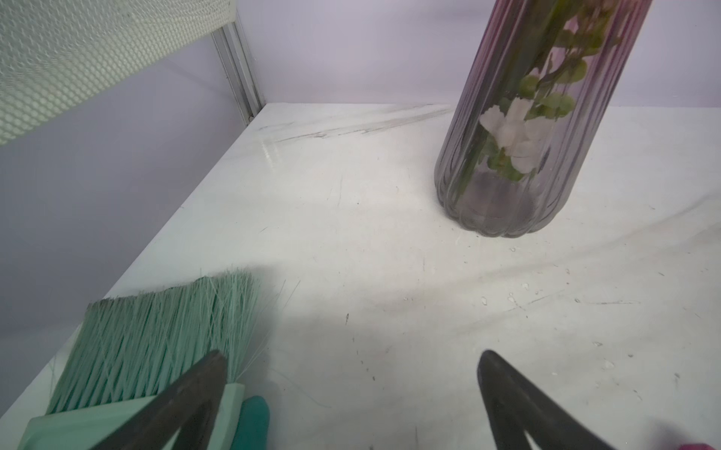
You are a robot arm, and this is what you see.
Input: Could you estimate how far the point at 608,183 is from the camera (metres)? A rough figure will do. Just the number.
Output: 0.24
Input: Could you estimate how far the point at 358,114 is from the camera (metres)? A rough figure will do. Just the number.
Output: 0.37
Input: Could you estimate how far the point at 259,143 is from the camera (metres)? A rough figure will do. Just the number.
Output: 0.35
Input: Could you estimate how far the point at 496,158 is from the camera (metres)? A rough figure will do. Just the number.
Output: 0.17
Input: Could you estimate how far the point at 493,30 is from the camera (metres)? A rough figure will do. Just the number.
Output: 0.15
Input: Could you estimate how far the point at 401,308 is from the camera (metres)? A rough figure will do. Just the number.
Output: 0.18
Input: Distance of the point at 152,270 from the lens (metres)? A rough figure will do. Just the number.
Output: 0.22
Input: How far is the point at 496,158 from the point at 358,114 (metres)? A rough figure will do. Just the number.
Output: 0.25
